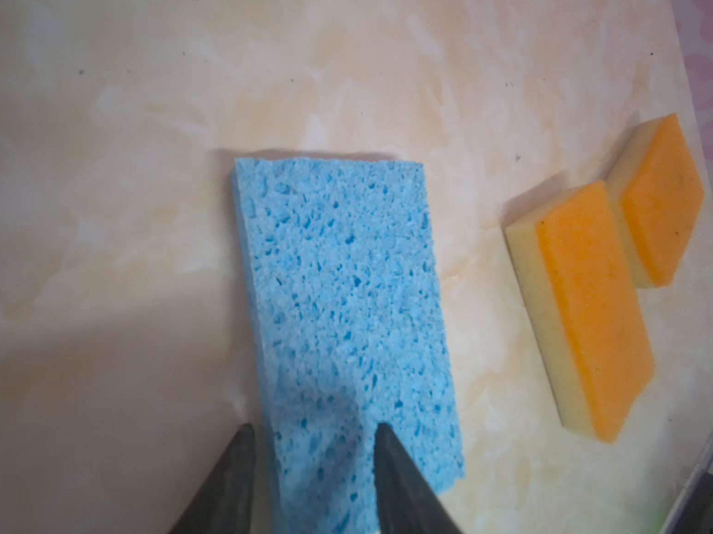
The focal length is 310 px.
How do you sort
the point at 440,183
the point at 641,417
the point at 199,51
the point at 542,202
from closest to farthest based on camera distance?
the point at 199,51 < the point at 440,183 < the point at 542,202 < the point at 641,417

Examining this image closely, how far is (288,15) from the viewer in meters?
0.116

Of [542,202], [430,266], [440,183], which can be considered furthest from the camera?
[542,202]

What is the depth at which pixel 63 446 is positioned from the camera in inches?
2.77

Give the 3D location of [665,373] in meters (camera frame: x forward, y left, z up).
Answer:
(0.275, -0.234, -0.077)

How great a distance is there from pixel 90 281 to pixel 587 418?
23.1cm

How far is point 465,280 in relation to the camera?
159 millimetres

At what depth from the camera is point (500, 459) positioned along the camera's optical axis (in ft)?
0.538

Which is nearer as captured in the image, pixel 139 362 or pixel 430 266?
pixel 139 362

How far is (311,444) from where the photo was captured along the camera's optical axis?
9.4 cm

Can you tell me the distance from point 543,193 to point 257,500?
210 mm

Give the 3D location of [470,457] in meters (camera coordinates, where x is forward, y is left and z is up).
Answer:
(0.153, -0.051, -0.083)

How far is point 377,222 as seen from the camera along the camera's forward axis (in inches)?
4.48

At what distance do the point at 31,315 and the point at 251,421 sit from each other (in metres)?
0.068

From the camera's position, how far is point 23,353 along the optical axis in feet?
0.220

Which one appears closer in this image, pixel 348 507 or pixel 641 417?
pixel 348 507

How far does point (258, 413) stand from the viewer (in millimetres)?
99

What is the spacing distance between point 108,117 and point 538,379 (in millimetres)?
224

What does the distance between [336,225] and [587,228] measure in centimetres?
14.9

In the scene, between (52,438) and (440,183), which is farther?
(440,183)

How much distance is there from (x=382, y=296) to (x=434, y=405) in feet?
0.148

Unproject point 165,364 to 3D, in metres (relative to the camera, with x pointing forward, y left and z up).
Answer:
(0.085, 0.057, -0.027)

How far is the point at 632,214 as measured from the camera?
0.220 metres
